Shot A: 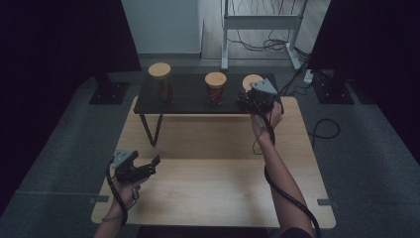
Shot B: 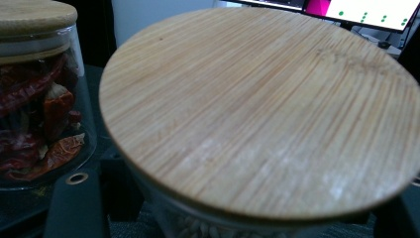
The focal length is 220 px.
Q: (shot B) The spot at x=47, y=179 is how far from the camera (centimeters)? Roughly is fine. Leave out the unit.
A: 12
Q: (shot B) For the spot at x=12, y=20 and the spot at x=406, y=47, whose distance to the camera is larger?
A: spot at x=406, y=47
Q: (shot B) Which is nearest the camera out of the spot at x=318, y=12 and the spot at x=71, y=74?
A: spot at x=71, y=74
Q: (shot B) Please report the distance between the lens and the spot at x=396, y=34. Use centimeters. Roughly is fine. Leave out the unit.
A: 129
